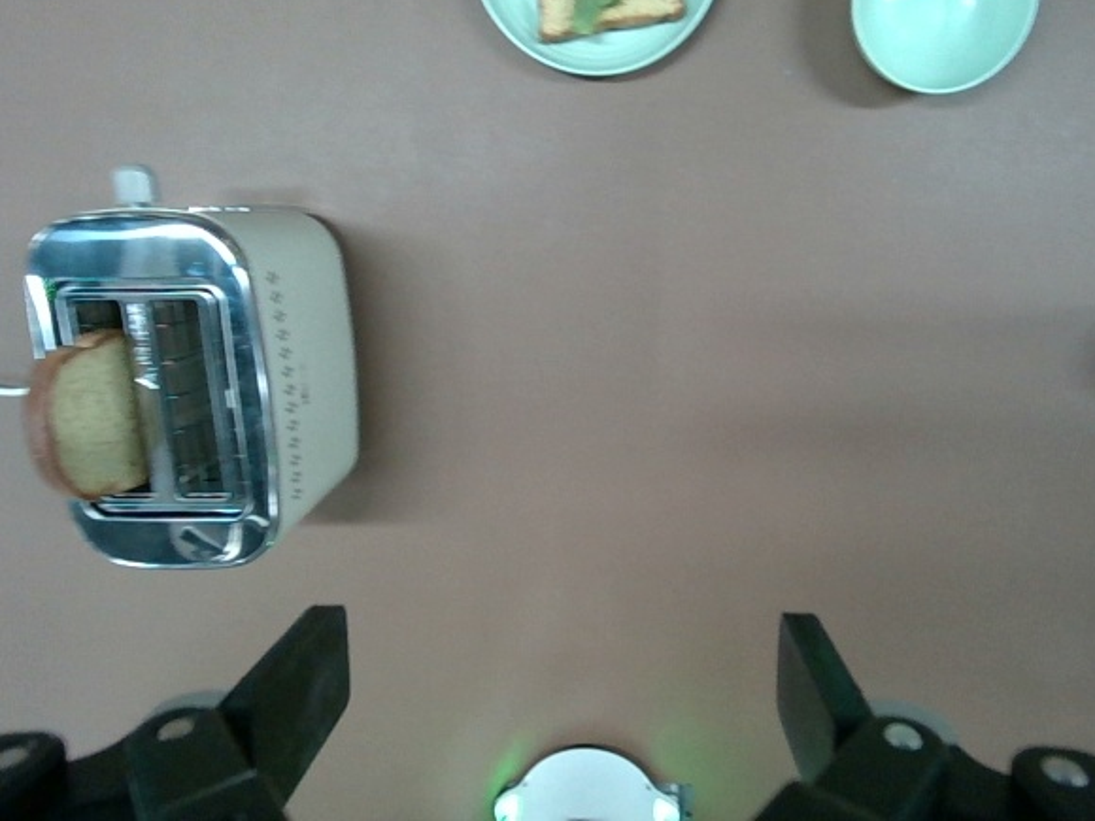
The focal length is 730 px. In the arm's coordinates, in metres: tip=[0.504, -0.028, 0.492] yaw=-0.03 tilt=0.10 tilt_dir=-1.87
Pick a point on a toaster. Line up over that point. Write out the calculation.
Toaster: pixel (223, 297)
Spot straight below the gripper: (613, 345)
Offset right in the picture ≈ -0.248 m
Offset up in the picture ≈ 0.060 m
Picture right, in the arm's axes = (cos(yaw), sin(yaw)) = (cos(-0.03), sin(-0.03)) = (1.000, -0.030)
Picture up, in the arm's axes = (-sin(yaw), cos(yaw)) = (0.030, 1.000)
Move = offset right × picture right + offset up × picture up = -0.248 × (1.000, -0.030) + 0.060 × (0.030, 1.000) = (-0.246, 0.067) m
New position = tip + move = (0.504, -0.028) + (-0.246, 0.067) = (0.258, 0.039) m
Distance to move = √((-0.246)² + 0.067²) = 0.255 m
Already lined up (within 0.02 m)? 0.255 ≥ 0.02, so no
